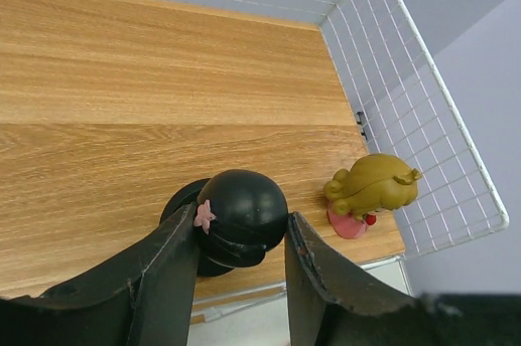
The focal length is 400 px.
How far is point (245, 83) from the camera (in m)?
0.257
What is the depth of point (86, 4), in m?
0.228
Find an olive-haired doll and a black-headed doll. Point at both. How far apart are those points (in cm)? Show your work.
Olive-haired doll: pixel (370, 190), depth ≈ 20.6 cm
Black-headed doll: pixel (240, 208), depth ≈ 13.1 cm
Offset across the image ≈ 6.5 cm
Depth offset = 20.6 - 13.1 = 7.5 cm
Total distance = √(offset across the image² + depth offset²) = √(6.5² + 7.5²) = 9.9 cm
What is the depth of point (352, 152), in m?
0.273
